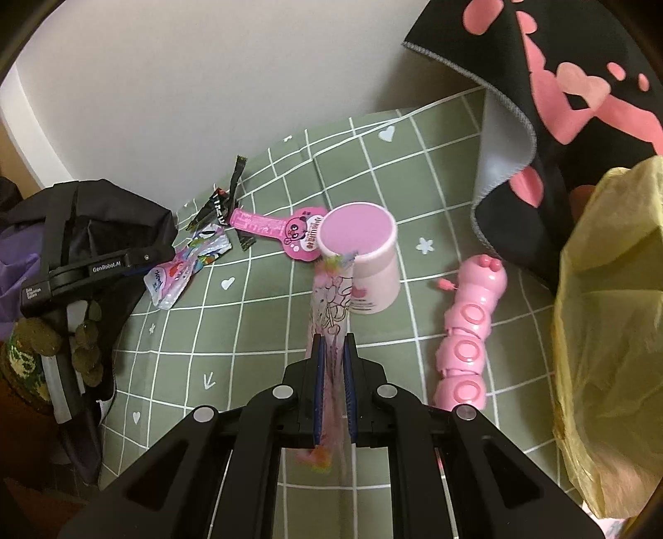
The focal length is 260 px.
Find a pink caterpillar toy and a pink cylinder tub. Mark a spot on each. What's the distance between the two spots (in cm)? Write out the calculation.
Pink caterpillar toy: at (482, 275), depth ≈ 14.8 cm
Pink cylinder tub: at (362, 227), depth ≈ 14.9 cm
Difference in the image plane ≈ 8.6 cm
Depth difference = 14.9 − 14.8 = 0.1 cm
Total distance = √(difference in the image plane² + depth difference²) = √(8.6² + 0.1²) = 8.6 cm
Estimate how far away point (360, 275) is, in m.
0.150
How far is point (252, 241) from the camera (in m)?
0.251
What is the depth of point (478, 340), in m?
0.136
